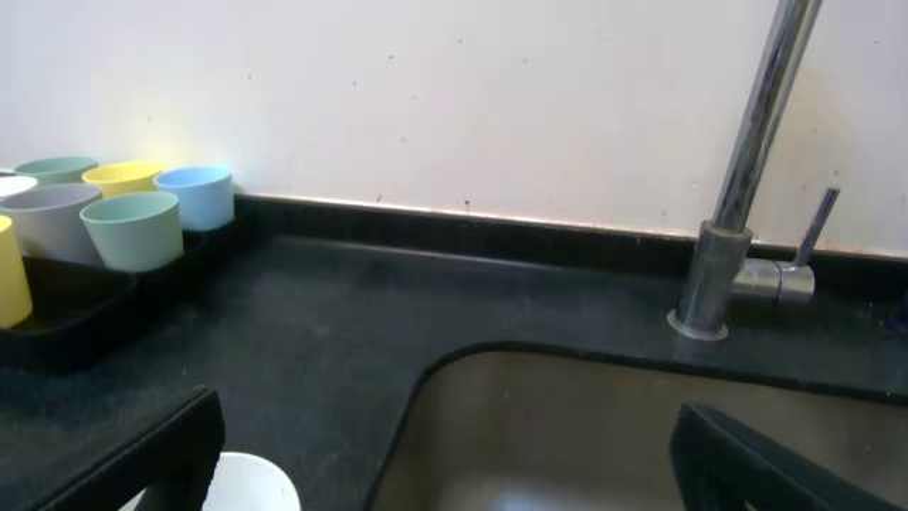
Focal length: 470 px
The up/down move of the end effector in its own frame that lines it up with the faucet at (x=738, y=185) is 3.7 centimeters down.
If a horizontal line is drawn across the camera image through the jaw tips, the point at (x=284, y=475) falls below it.
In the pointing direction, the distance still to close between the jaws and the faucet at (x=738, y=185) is 25.2 centimeters.
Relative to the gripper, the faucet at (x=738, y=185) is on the right.
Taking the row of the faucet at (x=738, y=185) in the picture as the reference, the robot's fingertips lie below it.
